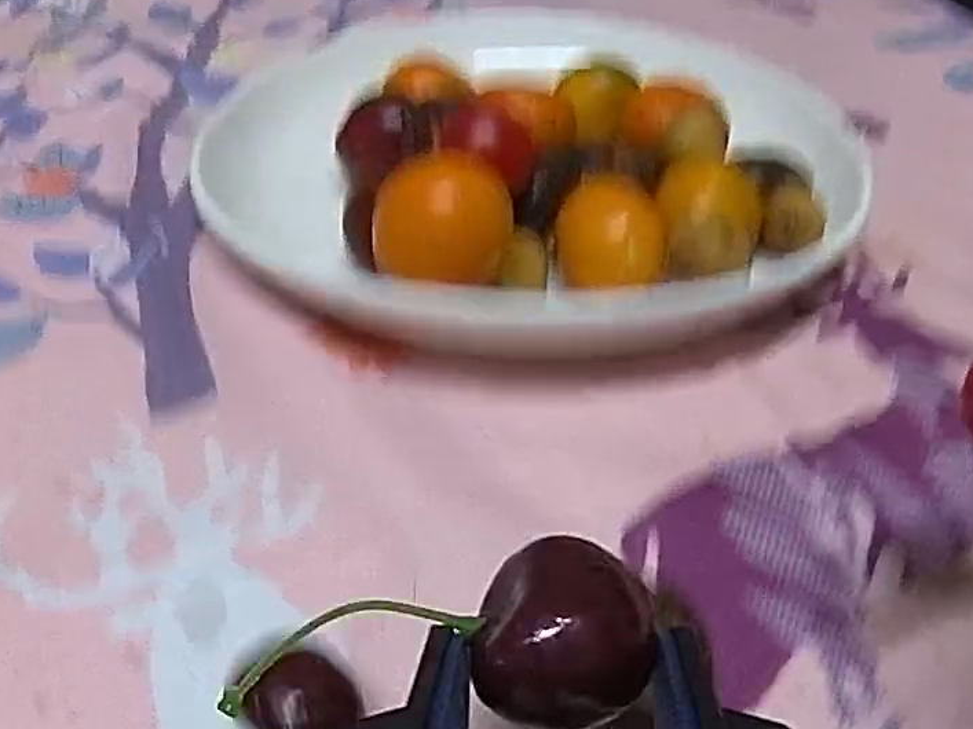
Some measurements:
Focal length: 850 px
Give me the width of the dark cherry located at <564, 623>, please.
2.5 cm
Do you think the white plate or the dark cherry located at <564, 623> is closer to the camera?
The dark cherry
